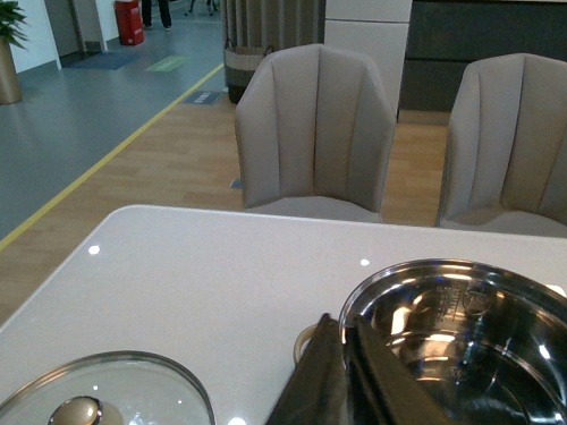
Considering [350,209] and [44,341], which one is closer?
[44,341]

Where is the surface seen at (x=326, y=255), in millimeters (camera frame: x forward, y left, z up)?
(745, -71, -71)

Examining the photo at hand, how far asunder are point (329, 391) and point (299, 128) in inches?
55.98

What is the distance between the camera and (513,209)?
57.80 inches

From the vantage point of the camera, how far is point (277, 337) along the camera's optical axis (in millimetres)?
582

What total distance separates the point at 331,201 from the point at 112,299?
100.4 cm

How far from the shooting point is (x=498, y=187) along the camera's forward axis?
1.440 m

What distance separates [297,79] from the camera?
139.2cm

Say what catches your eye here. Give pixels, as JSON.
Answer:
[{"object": "round glass lid", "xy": [163, 419]}]

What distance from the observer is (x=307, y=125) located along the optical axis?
4.802 feet

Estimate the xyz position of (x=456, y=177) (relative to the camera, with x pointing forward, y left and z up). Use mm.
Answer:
(1376, -531, 108)

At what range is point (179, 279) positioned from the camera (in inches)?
27.34

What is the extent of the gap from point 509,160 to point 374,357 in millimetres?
1489

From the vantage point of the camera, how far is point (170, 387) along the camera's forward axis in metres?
0.508

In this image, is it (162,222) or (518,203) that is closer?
(162,222)

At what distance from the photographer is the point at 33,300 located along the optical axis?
25.64 inches

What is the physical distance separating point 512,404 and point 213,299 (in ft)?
1.314

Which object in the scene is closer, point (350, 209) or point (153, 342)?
point (153, 342)
